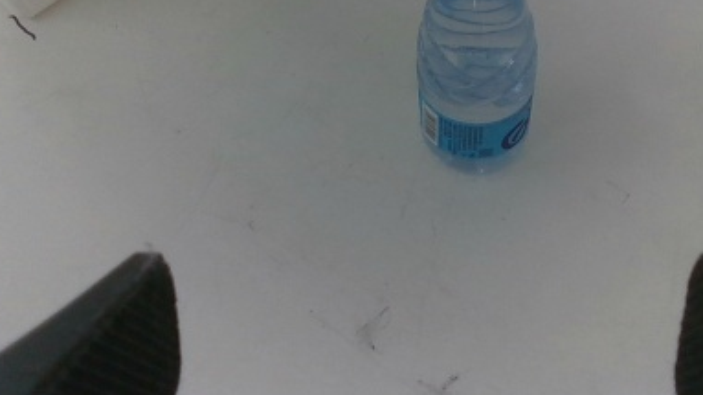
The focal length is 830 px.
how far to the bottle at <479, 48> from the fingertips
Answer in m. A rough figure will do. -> 0.32
